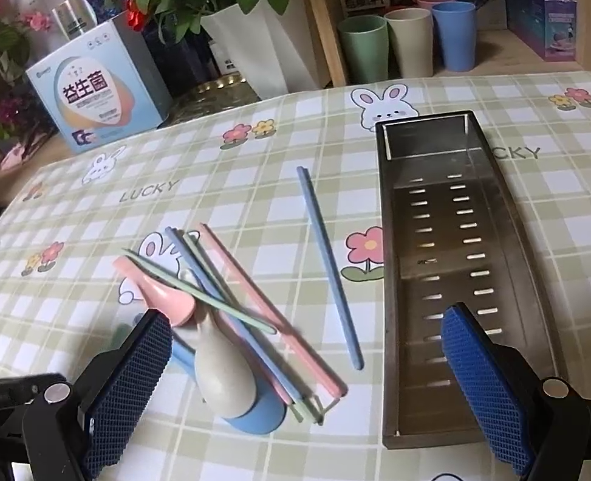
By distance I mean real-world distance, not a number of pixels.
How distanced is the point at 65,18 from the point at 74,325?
69.5cm

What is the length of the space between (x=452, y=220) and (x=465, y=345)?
0.21 m

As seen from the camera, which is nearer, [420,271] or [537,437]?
[537,437]

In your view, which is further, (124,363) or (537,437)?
(124,363)

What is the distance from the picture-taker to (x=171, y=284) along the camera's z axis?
32.6cm

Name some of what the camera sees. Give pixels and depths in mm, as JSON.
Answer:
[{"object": "pink spoon", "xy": [155, 293], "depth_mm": 302}, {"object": "steel tray", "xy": [455, 238], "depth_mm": 274}, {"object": "blue-white box", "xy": [97, 98], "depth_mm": 634}, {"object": "beige spoon", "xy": [222, 372], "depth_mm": 221}, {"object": "blue spoon", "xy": [258, 415], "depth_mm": 210}]

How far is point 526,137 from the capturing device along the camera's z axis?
0.33 m

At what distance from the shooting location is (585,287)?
20.6 centimetres

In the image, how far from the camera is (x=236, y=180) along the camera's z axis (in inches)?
16.16

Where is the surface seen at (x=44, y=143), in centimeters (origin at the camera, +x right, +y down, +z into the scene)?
(-77.1, -28.0, 93.2)

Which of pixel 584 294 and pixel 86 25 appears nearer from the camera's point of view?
pixel 584 294

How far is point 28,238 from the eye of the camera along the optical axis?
483 mm

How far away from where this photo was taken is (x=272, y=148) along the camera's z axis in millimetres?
437

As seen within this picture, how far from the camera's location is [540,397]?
6.6 cm

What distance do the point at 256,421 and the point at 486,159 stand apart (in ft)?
0.84

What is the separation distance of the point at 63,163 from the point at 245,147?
0.46 metres

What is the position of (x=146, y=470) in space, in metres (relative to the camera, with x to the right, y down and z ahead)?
(-0.102, 0.159, 0.209)

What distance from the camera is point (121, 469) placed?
21.1 cm
